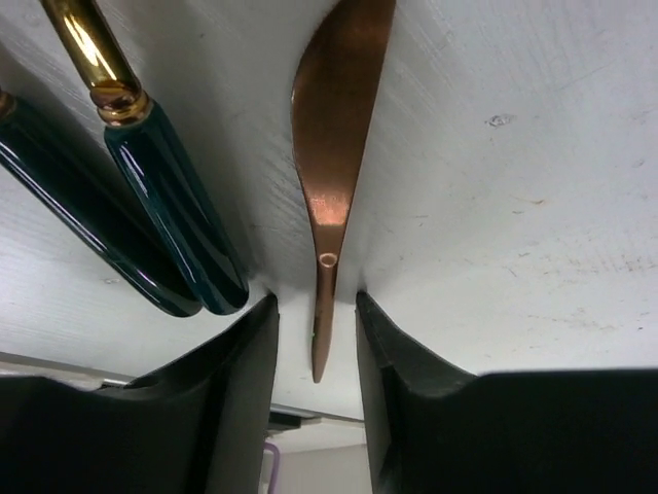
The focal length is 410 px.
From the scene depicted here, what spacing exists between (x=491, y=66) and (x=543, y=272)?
0.286 feet

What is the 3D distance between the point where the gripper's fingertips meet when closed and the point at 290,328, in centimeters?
3.3

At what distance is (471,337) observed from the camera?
0.19 metres

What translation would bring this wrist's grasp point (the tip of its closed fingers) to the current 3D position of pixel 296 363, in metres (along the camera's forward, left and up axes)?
(0.075, 0.014, -0.044)

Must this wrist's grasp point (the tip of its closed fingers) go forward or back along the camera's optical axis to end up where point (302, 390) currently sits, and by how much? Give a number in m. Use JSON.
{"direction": "forward", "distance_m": 0.133}

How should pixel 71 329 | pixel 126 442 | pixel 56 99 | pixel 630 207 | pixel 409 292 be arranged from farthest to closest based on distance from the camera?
pixel 71 329
pixel 409 292
pixel 630 207
pixel 56 99
pixel 126 442

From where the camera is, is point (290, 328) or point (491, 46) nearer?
point (491, 46)

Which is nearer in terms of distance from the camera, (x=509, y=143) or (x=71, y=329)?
(x=509, y=143)

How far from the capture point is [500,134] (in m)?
0.08

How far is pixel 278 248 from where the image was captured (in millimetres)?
118

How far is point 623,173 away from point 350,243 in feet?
0.22

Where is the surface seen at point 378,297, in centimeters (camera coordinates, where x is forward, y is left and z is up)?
(14.8, -1.7, -1.7)

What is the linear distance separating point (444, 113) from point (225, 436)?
0.07 metres

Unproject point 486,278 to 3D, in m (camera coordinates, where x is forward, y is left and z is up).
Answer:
(0.137, -0.053, -0.010)

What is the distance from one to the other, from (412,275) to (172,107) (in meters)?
0.09

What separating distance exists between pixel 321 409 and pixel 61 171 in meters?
0.31

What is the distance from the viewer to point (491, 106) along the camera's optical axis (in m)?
0.08

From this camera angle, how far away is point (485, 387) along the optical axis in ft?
0.13

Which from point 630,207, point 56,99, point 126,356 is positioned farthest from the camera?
point 126,356

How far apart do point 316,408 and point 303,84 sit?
317mm

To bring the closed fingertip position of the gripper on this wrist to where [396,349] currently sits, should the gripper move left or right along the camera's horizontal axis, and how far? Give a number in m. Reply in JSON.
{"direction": "right", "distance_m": 0.020}

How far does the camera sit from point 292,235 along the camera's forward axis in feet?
0.37

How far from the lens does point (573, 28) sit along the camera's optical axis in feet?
0.21

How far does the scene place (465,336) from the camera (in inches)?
7.42

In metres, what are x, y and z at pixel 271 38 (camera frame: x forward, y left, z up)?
(0.063, 0.009, 0.033)

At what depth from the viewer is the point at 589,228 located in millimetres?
112

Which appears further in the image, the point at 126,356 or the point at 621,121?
the point at 126,356
